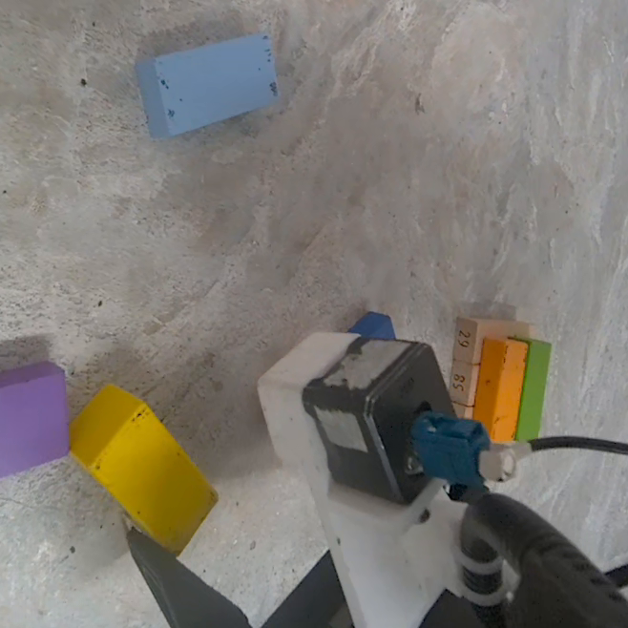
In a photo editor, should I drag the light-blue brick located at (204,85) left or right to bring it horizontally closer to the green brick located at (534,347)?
right
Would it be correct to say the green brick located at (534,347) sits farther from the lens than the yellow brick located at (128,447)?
yes
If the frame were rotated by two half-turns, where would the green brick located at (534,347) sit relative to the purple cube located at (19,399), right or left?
right
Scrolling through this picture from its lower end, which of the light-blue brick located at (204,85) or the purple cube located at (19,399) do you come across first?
the purple cube
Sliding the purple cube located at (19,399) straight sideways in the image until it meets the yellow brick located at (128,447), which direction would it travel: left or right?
right
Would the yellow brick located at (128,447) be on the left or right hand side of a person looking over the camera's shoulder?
left
